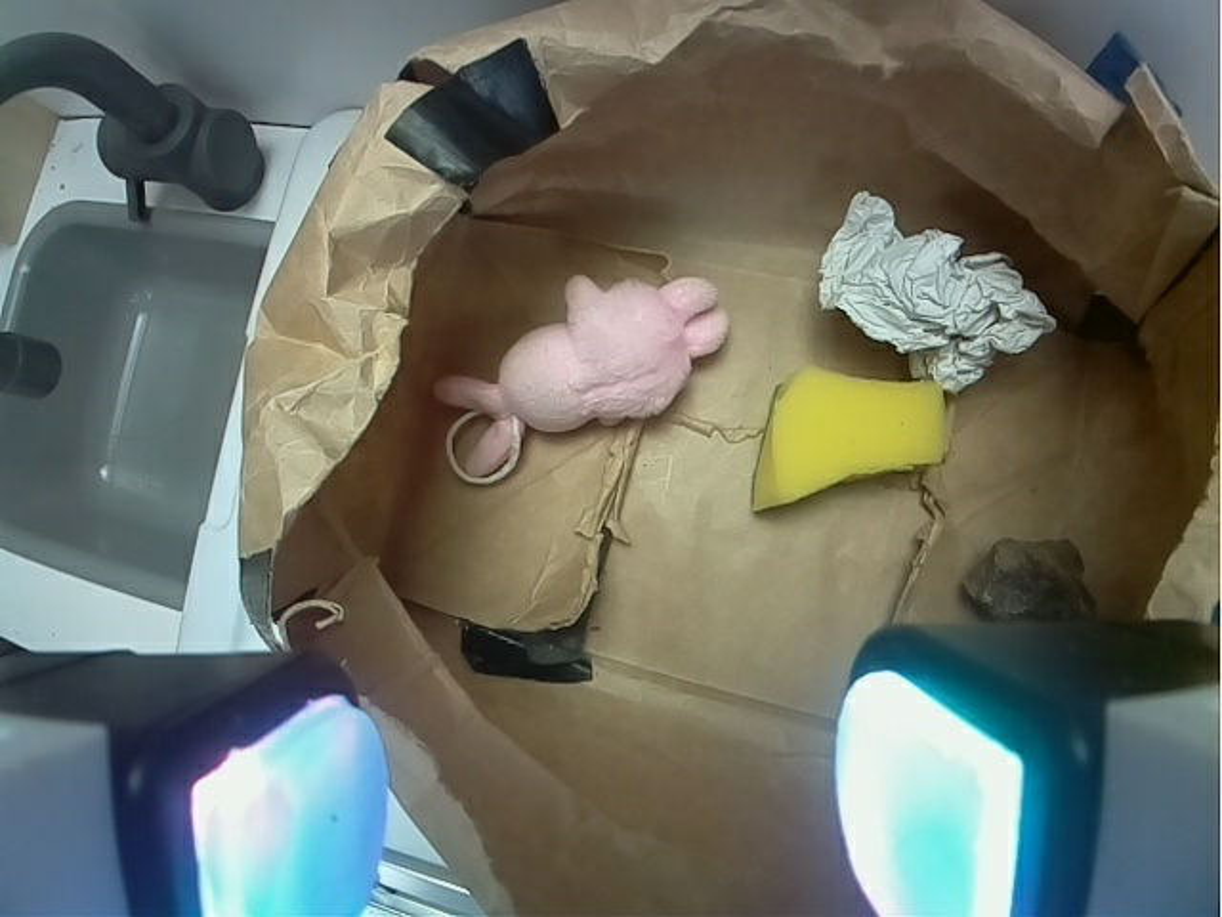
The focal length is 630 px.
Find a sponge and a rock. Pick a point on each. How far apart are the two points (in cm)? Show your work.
Sponge: at (850, 436), depth ≈ 19.8 cm
Rock: at (1028, 577), depth ≈ 19.1 cm
Gap in the image plane ≈ 7.1 cm
Depth gap = 19.8 - 19.1 = 0.7 cm
Total distance = sqrt(gap in the image plane^2 + depth gap^2) = sqrt(7.1^2 + 0.7^2) = 7.1 cm
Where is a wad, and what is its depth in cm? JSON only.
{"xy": [927, 291], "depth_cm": 18.0}
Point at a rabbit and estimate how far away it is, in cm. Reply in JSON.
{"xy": [602, 358], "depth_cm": 20.0}
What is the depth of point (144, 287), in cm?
36.7
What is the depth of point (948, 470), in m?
0.22
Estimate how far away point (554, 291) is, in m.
0.24
